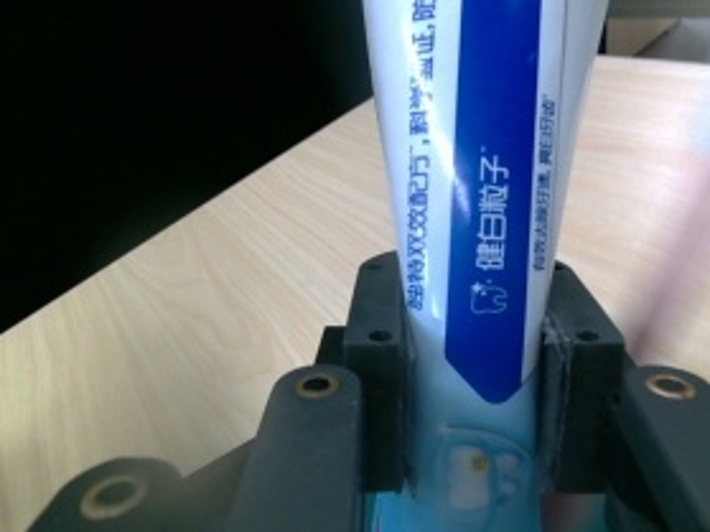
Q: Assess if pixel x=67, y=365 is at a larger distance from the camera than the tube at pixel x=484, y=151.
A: Yes
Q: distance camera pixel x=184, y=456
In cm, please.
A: Roughly 26.8 cm from the viewpoint.
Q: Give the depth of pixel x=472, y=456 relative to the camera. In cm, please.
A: About 8.1 cm from the camera.
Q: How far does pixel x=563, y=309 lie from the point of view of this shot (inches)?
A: The depth is 3.2 in.
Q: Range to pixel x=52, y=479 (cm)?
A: The camera is 29.4 cm from pixel x=52, y=479.
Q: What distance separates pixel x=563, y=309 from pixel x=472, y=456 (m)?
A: The distance is about 0.026 m.
